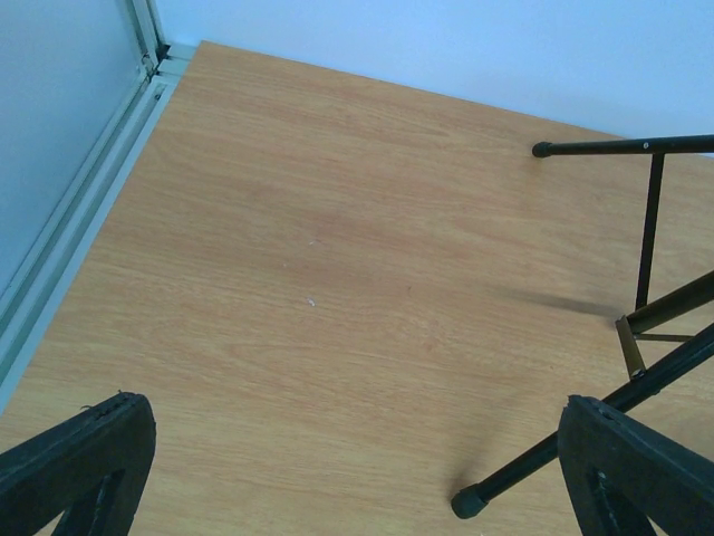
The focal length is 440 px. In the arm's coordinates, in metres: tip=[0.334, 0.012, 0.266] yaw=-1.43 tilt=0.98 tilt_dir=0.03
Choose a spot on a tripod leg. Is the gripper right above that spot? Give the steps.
Tripod leg: pixel (472, 499)
Where the gripper would land: (299, 484)
Offset right in the image ≈ 0.122 m
Offset up in the image ≈ -0.008 m
Image right, in the arm's axes = (cos(yaw), sin(yaw)) = (cos(-1.43), sin(-1.43)) = (0.140, -0.990)
Image up, in the arm's axes = (-sin(yaw), cos(yaw)) = (0.990, 0.140)
Move = offset right × image right + offset up × image up = 0.122 × (0.140, -0.990) + (-0.008) × (0.990, 0.140) = (0.009, -0.122) m
New position = tip + move = (0.334, 0.012) + (0.009, -0.122) = (0.343, -0.110) m
Distance to move = √(0.009² + (-0.122)²) = 0.122 m
Lined up (within 0.02 m)? 0.122 ≥ 0.02, so no
